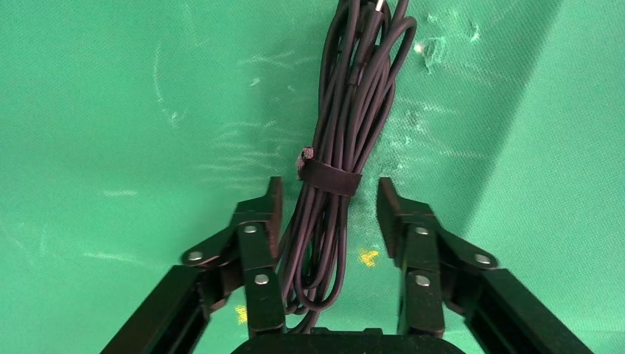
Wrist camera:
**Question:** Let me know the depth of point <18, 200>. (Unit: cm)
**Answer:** 18.7 cm

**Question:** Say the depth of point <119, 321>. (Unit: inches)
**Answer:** 8.2 in

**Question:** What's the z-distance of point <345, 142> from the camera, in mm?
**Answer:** 141 mm

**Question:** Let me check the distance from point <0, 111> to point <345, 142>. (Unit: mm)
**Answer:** 186 mm

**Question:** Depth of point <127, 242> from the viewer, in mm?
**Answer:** 191 mm

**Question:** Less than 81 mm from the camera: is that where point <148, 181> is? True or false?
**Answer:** false

